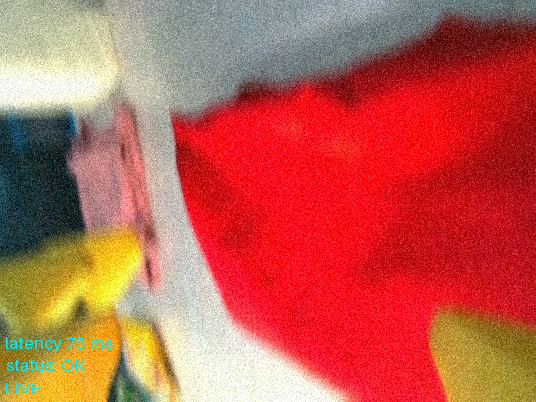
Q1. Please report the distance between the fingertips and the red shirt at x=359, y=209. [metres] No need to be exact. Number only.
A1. 0.10

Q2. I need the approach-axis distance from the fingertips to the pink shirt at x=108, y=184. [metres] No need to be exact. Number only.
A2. 0.36

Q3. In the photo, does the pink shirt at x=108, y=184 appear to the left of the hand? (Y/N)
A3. Y

